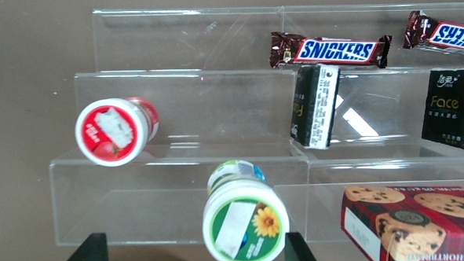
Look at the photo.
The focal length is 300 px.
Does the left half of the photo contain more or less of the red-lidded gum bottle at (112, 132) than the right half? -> More
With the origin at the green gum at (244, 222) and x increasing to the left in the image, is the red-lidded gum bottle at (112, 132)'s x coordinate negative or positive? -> Positive
